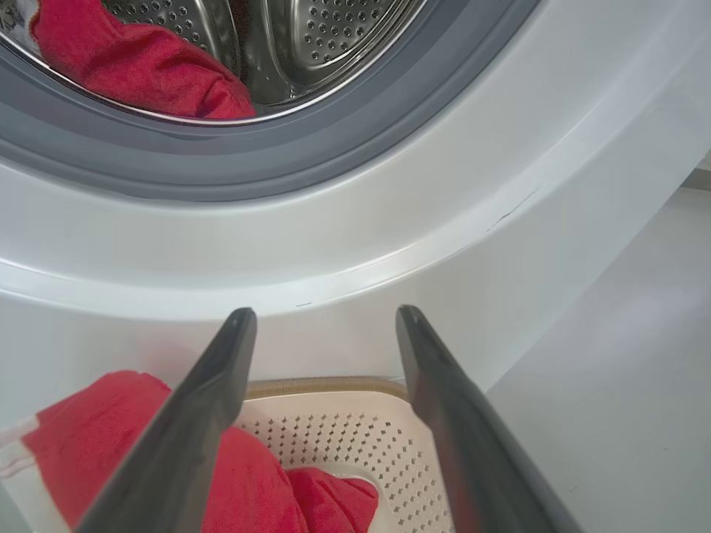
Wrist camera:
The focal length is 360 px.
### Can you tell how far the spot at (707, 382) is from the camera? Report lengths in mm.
614

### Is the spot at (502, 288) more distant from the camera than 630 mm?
No

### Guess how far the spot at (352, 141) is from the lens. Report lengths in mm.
198

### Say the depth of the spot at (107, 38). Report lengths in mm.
196

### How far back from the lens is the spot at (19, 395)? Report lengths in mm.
267

